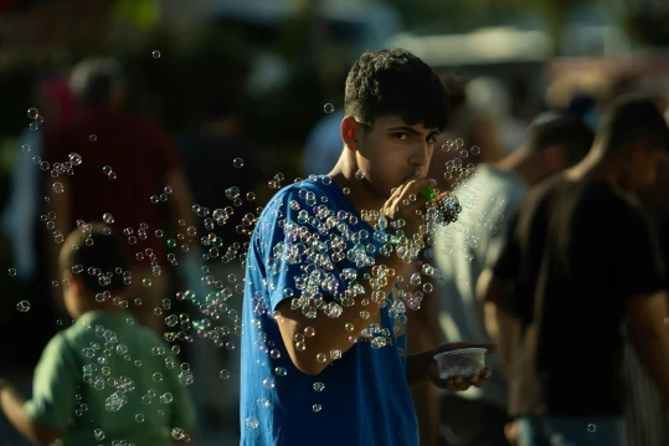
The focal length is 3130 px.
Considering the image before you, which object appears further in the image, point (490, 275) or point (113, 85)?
point (113, 85)

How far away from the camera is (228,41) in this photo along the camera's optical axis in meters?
27.3

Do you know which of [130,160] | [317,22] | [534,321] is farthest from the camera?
[317,22]

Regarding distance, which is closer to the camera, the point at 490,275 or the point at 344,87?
the point at 344,87

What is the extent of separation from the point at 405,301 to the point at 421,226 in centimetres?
112

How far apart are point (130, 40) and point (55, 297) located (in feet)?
40.8

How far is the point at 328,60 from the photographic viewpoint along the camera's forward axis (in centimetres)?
3302

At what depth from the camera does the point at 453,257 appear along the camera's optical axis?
11.1 metres

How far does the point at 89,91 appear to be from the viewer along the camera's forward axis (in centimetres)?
1615

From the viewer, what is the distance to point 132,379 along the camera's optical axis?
28.2 ft

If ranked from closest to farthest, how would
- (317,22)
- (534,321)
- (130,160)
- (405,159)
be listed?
(405,159), (534,321), (130,160), (317,22)

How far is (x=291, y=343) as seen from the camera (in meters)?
6.17

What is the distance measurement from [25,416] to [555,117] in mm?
3963

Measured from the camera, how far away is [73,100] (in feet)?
70.0

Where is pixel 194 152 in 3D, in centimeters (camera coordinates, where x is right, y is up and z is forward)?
(-85, 43, 1894)

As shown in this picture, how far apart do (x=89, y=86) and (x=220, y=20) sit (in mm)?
41124

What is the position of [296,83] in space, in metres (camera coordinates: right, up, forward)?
(-0.32, 1.17, 26.42)

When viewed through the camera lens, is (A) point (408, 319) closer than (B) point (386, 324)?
No

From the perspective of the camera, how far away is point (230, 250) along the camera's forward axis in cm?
774

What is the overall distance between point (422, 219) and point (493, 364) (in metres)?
4.91

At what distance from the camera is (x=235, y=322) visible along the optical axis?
7.71m

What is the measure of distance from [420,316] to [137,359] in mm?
2060

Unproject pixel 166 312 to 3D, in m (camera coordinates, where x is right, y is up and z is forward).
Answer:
(-1.01, -0.54, 18.93)
